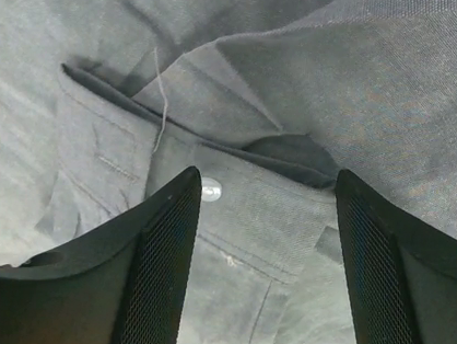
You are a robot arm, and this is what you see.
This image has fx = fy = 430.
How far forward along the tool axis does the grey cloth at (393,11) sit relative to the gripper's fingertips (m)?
About 0.006 m along the axis.

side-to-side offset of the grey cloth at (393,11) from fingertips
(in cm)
3.1 cm right to line up with the grey cloth at (393,11).

